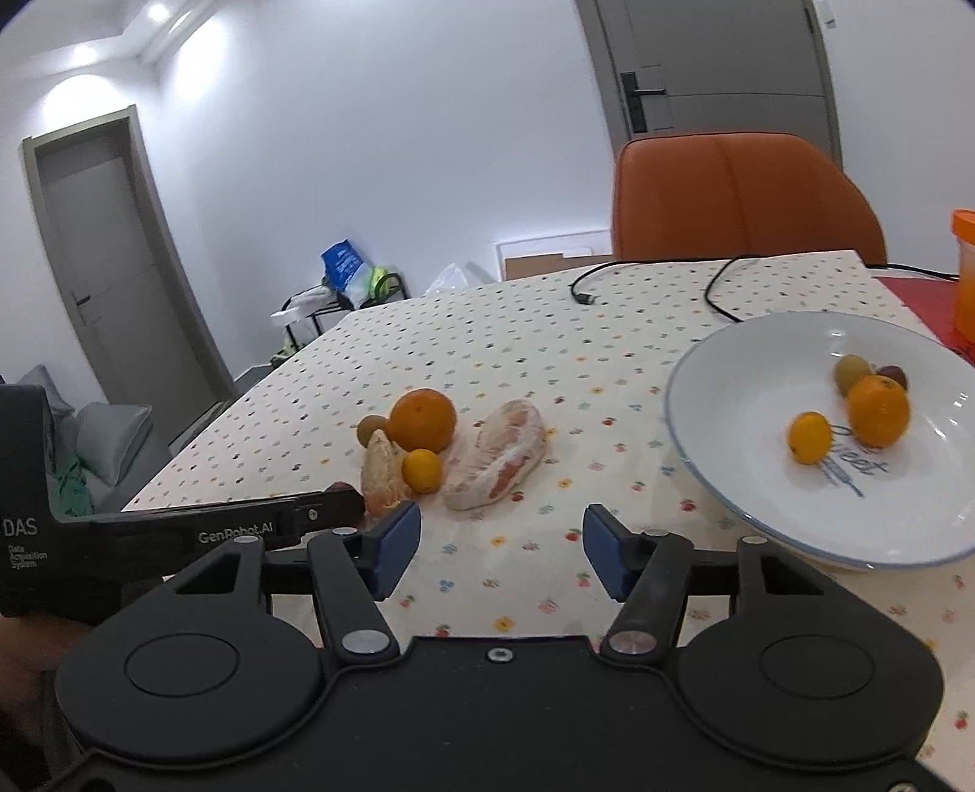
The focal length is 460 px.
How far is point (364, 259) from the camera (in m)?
1.986
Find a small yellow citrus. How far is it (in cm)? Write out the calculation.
Location: (421, 466)
Edge pixels: (422, 449), (422, 493)
Size in the image = 493 - 449 = 44 px
Actual size: about 2.5 cm
Depth = focal length * actual size / size in the image = 460 * 2.5 / 44 = 26.1 cm
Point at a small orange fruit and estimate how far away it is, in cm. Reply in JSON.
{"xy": [878, 408], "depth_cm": 17.2}
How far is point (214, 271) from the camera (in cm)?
228.8
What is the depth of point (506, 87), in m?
1.405
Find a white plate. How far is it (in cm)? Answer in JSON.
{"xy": [749, 359], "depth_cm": 24.7}
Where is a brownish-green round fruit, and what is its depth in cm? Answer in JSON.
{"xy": [851, 370], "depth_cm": 21.0}
